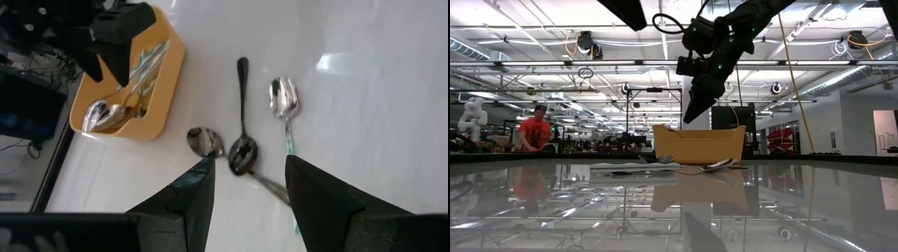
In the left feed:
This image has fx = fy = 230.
Operator: Give me the side offset to the teal-handled spoon at [284, 105], measured from the fingertips. Tell me briefly.
Robot: Roughly 0.060 m right.
Operator: Is the silver spoon at [203, 140] left or right of the gripper, and by how much? Answer in a sentence.
Robot: I'd say 0.040 m left.
Operator: I need the distance from the fingertips to the black spoon at [242, 111]. Tell me briefly.
Robot: 0.203 m, roughly.
